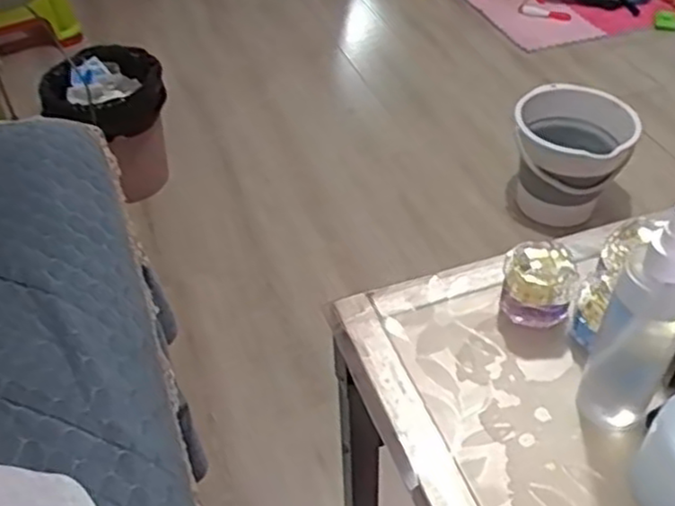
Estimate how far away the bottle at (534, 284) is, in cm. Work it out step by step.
Edge pixels: (540, 240), (540, 328)
True span ≈ 6.7 cm
Span in pixels = 328 − 240 = 88 px
Focal length ≈ 710 px
Depth = focal length × true span ÷ span in pixels = 710 × 6.7 ÷ 88 = 54.1 cm
